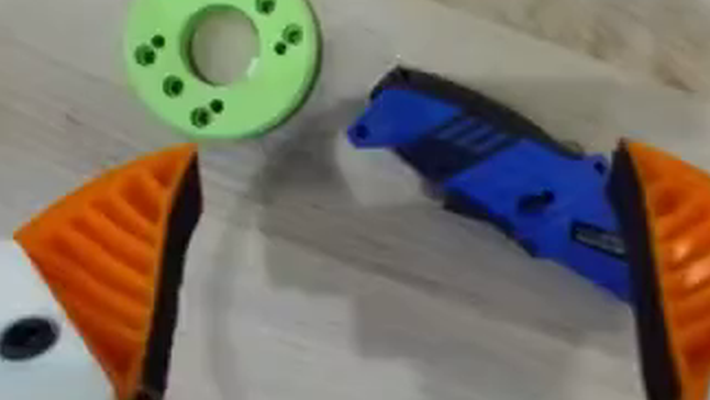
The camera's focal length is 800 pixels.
- Ranking the spot at [552, 194] and the spot at [304, 275] by distance from the camera, which comes out farther?
= spot at [304, 275]
- Please determine how far apart the spot at [598, 27] and the spot at [84, 97] are. Measure in centimeters. Round it. Leave out the unit.
= 26
- Is it more than 69 cm from the camera to the spot at [27, 93]?
= no
- How far is the spot at [337, 286] located from the spot at [552, 194], in centimeters? Round it. Leave out the unit.
= 12
- Let me know the depth of the spot at [84, 97]. Measure in centimeters. Round it. Leave out the unit.
= 39
